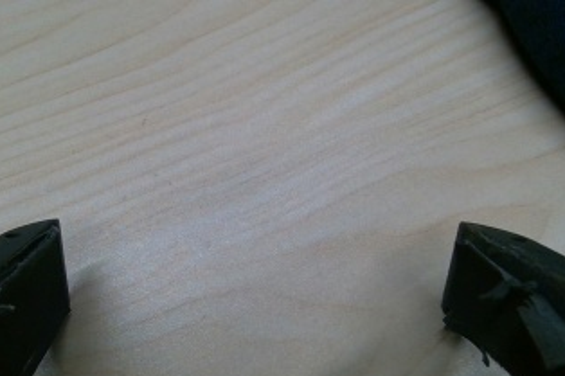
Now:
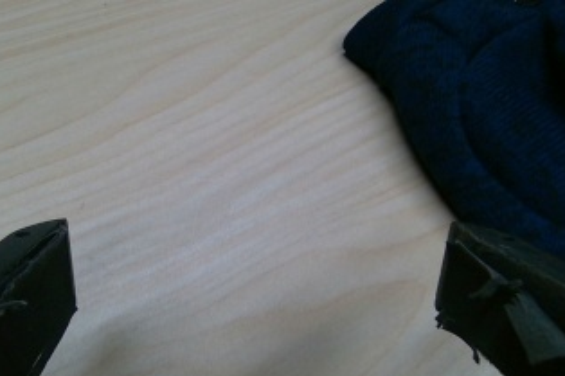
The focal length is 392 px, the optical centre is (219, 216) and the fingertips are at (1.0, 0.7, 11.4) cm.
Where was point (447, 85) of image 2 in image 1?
out of view
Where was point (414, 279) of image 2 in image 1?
[534, 203]
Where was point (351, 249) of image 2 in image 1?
[454, 168]
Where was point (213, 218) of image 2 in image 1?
[289, 134]
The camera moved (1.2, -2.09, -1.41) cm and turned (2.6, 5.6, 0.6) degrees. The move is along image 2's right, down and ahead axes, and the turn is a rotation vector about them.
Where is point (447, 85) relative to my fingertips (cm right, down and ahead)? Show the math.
Same point in image 1: out of view, so can't triangulate
Estimated depth ≈ 14.5 cm
Right of the camera = (x − centre x) × depth / focal length = (447 − 219) × 14.5 / 392 = 8.4 cm
Down from the camera = (y − centre y) × depth / focal length = (85 − 216) × 14.5 / 392 = -4.8 cm
From the fingertips = (right, down, depth) − fingertips = (8.4, -4.8, 14.5) − (1.0, 0.7, 11.4) = (7.4, -5.5, 3.1) cm
Would the fingertips close on that exact spot? no
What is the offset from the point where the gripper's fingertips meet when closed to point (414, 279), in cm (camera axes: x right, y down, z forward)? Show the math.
Same point in image 1: (534, 203)
Lens distortion: small
With the camera's turn undone = (534, 203) rotated by (-2.6, -5.6, -0.6) degrees = (475, 218)
Disparity in x = 475 − 414 = 61 px
Pixels from centre = 475 − 219 = 256 px
Depth = (focal length × move right − pixels from centre × move ahead) / disparity = (392 × 1.2 − 256 × (-1.41)) / 61 = (470.4 − (-360.96)) / 61 = 831.36 / 61 = 13.6 cm
Right of the camera = (x − centre x) × depth / focal length = (414 − 219) × 13.6 / 392 = 6.8 cm
Down from the camera = (y − centre y) × depth / focal length = (279 − 216) × 13.6 / 392 = 2.2 cm
From the fingertips = (right, down, depth) − fingertips = (6.8, 2.2, 13.6) − (1.0, 0.7, 11.4) = (5.8, 1.5, 2.2) cm
Would the fingertips close on that exact spot? no
